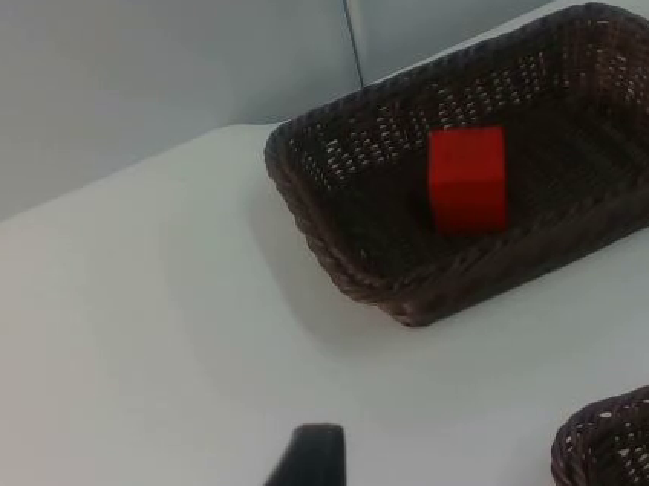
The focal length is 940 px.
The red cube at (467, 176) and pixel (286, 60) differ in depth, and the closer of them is the red cube at (467, 176).
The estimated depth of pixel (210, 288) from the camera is 0.667 m.
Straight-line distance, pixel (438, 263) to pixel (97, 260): 0.288 m.
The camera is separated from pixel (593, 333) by 0.573 m.
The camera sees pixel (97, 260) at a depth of 0.710 m.
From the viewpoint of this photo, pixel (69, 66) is 0.704 m away.
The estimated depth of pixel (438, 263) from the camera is 0.545 m.
